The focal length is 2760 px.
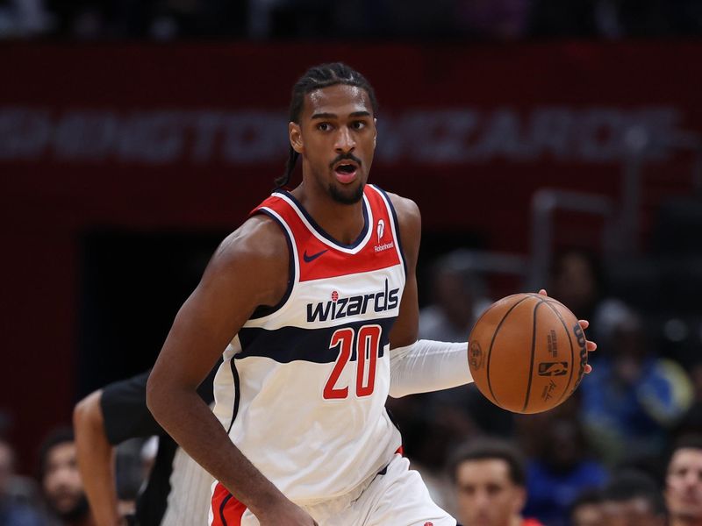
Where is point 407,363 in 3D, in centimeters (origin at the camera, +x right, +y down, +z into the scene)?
(20, 35, 970)

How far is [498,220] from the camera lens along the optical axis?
77.7 ft

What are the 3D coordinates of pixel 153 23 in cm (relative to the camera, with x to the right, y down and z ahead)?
(-183, -222, 2559)

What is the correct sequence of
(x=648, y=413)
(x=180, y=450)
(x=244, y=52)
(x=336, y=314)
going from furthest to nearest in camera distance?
1. (x=244, y=52)
2. (x=648, y=413)
3. (x=180, y=450)
4. (x=336, y=314)

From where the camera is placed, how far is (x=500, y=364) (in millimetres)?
8914

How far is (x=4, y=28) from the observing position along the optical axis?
26.0 meters

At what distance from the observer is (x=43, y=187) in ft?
84.3

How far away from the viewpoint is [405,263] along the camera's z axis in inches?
365

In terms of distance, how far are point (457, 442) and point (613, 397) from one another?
1.38m

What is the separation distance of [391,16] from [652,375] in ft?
18.8

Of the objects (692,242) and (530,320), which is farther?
(692,242)

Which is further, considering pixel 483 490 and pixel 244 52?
pixel 244 52

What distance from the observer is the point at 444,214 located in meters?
24.0

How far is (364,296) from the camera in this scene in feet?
28.9

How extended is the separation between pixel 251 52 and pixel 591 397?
628 cm

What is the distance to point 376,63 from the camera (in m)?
23.5

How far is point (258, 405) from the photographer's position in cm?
873

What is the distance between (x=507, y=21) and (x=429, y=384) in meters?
13.8

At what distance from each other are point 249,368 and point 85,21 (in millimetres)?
17684

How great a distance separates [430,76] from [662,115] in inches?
85.1

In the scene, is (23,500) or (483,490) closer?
(483,490)

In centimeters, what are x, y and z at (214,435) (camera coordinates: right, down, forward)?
(-41, 52, 828)

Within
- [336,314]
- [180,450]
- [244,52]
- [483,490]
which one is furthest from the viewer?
[244,52]
